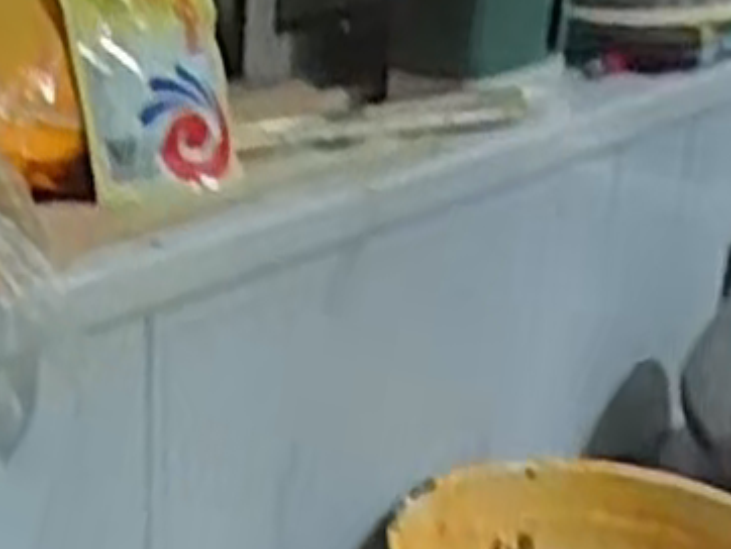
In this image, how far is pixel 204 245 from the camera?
25.39 inches

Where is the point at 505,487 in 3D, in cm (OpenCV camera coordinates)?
(7.4, 11.3, 84.4)

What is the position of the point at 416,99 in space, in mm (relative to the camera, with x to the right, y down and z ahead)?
(25, -89, 815)

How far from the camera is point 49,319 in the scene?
0.55 metres

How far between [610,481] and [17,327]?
1.355ft

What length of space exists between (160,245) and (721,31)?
47.8 centimetres

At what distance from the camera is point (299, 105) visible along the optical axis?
32.34 inches

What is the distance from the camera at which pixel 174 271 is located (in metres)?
0.63

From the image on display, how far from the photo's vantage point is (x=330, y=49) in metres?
0.88

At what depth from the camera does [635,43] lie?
3.258 feet

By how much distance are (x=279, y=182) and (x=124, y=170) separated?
0.267 ft

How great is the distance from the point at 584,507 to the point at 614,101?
0.752 feet

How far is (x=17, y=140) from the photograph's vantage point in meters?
0.65

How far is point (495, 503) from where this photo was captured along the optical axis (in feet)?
2.76

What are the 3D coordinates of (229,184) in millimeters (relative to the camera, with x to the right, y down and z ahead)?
(-62, -41, 710)

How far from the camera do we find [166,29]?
2.266ft

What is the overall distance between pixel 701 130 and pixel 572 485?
0.25 metres
